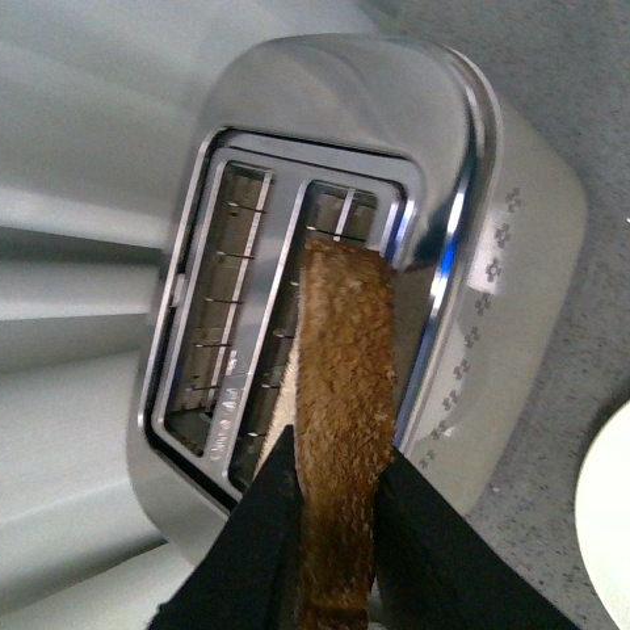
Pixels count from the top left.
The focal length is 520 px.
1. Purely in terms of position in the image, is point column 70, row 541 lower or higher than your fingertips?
In the image, point column 70, row 541 appears lower than the fingertips.
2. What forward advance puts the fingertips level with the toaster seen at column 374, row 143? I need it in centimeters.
12.1 centimetres more.
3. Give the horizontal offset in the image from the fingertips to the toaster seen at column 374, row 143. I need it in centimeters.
Should be 2.8 centimetres right.
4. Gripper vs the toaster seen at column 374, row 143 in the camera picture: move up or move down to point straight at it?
Up from the camera's view.
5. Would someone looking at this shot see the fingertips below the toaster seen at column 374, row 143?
Yes.
